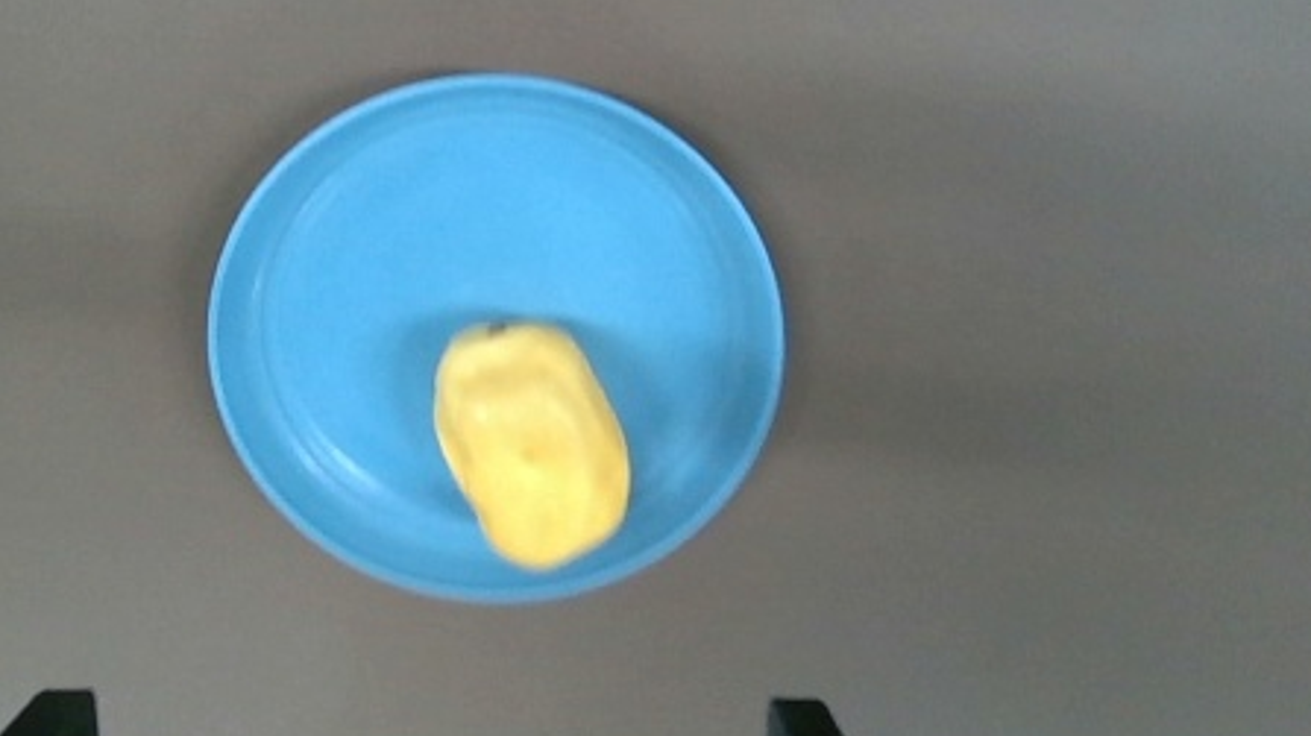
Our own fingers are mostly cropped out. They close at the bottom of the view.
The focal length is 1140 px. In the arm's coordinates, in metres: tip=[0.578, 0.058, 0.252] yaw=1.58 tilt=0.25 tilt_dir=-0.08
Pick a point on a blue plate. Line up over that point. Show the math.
Blue plate: pixel (467, 200)
Spot straight below the gripper: (494, 230)
Gap right in the image ≈ -0.009 m
Gap up in the image ≈ 0.010 m
Image right, in the arm's axes = (cos(yaw), sin(yaw)) = (cos(1.58), sin(1.58)) = (-0.009, 1.000)
Image up, in the arm's axes = (-sin(yaw), cos(yaw)) = (-1.000, -0.009)
Move = gap right · image right + gap up · image up = -0.009 · (-0.009, 1.000) + 0.010 · (-1.000, -0.009) = (-0.010, -0.009) m
Target = tip + move = (0.578, 0.058) + (-0.010, -0.009) = (0.568, 0.049) m
Length of the move = √((-0.010)² + (-0.009)²) = 0.013 m
Lined up already (within 0.02 m)? 0.013 < 0.02, so yes
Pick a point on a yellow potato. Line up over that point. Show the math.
Yellow potato: pixel (532, 444)
Spot straight below the gripper: (494, 230)
Gap right in the image ≈ 0.012 m
Gap up in the image ≈ -0.060 m
Image right, in the arm's axes = (cos(yaw), sin(yaw)) = (cos(1.58), sin(1.58)) = (-0.009, 1.000)
Image up, in the arm's axes = (-sin(yaw), cos(yaw)) = (-1.000, -0.009)
Move = gap right · image right + gap up · image up = 0.012 · (-0.009, 1.000) + (-0.060) · (-1.000, -0.009) = (0.060, 0.013) m
Target = tip + move = (0.578, 0.058) + (0.060, 0.013) = (0.638, 0.071) m
Length of the move = √(0.060² + 0.013²) = 0.061 m
Lined up already (within 0.02 m)? 0.061 ≥ 0.02, so no
